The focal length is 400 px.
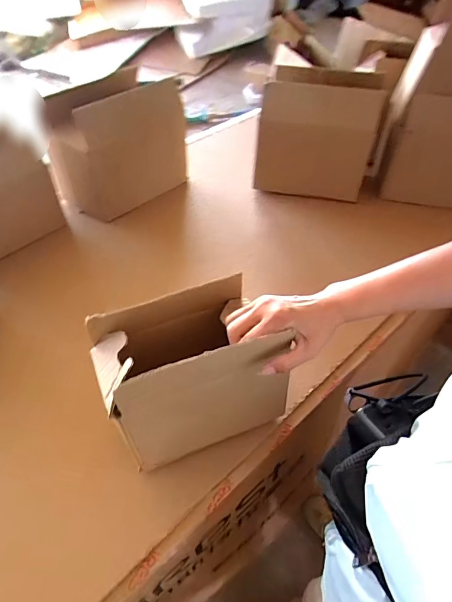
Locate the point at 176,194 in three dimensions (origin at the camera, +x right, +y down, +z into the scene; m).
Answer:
(-0.106, -0.228, 0.841)

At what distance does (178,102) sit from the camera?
0.803 m

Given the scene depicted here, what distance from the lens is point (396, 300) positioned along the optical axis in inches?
17.03

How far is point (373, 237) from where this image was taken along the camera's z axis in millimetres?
929

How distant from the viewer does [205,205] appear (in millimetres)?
840

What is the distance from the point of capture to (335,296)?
434 mm

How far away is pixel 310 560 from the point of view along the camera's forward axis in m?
1.089

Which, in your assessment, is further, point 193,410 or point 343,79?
point 343,79

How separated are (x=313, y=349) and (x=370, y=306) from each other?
87 mm

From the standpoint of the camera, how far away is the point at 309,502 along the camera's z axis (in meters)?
1.115

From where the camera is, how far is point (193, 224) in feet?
2.792

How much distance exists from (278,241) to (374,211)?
228mm

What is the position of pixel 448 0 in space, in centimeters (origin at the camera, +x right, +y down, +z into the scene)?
(40.0, -54.0, 71.0)

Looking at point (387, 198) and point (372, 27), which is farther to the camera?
point (372, 27)

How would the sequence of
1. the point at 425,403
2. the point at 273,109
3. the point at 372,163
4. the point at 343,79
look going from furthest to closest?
the point at 372,163
the point at 343,79
the point at 273,109
the point at 425,403

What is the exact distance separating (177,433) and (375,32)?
3.772 ft

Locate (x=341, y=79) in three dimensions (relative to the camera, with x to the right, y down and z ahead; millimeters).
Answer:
(239, -460, 820)

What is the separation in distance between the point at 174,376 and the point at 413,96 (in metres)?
0.682

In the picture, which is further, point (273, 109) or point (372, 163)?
point (372, 163)

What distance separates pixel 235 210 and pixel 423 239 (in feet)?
1.539

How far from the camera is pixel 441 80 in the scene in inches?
28.26

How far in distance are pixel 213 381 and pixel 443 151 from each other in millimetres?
735

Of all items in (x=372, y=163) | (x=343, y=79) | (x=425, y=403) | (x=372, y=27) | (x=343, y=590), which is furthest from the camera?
(x=372, y=27)
